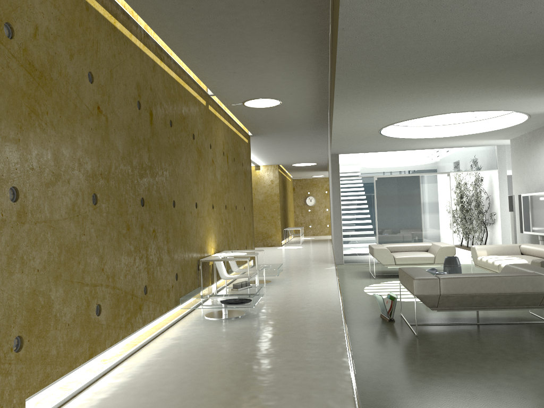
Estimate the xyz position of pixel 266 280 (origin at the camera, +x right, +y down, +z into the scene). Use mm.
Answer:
(-97, 1475, 9052)

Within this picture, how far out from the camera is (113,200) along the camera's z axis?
418cm

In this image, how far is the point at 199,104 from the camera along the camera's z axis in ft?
23.8

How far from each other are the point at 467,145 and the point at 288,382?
9061 mm

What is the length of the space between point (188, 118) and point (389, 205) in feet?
20.8

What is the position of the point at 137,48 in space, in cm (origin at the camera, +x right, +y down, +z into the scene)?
(-139, -161, 488)

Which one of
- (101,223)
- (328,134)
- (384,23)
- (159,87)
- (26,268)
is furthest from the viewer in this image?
(328,134)

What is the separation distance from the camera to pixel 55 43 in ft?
11.1

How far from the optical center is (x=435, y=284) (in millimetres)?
4627

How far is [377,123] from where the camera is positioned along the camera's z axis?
7768 millimetres

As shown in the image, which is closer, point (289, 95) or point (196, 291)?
point (196, 291)

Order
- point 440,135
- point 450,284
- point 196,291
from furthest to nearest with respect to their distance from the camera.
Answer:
point 440,135 → point 196,291 → point 450,284

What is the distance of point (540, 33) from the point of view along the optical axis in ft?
13.1

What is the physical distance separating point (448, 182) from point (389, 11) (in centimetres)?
854

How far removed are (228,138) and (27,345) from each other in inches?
266

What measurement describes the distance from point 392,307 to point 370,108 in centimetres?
283

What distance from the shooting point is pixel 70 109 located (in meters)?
3.54

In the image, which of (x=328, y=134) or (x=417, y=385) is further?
(x=328, y=134)

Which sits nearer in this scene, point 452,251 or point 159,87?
point 159,87

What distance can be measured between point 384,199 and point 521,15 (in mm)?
7954

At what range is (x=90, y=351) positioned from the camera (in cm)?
366

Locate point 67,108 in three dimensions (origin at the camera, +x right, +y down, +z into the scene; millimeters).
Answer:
(-1516, -706, 3487)

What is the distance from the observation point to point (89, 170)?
12.4ft
